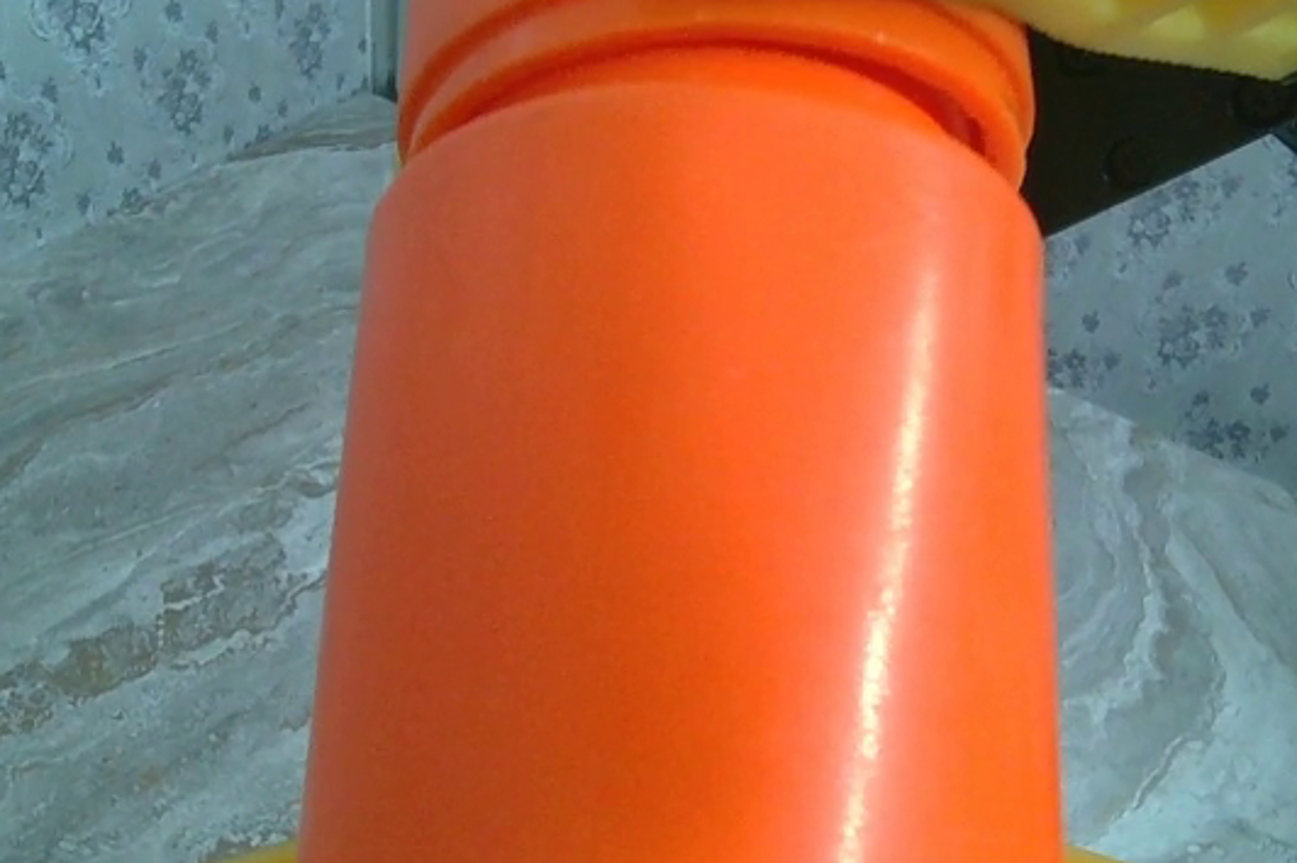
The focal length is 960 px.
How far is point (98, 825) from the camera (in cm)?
30.8
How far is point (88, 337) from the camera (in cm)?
45.8
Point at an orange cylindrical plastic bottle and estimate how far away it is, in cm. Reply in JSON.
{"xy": [681, 805], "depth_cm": 5.0}
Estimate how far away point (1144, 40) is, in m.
0.067
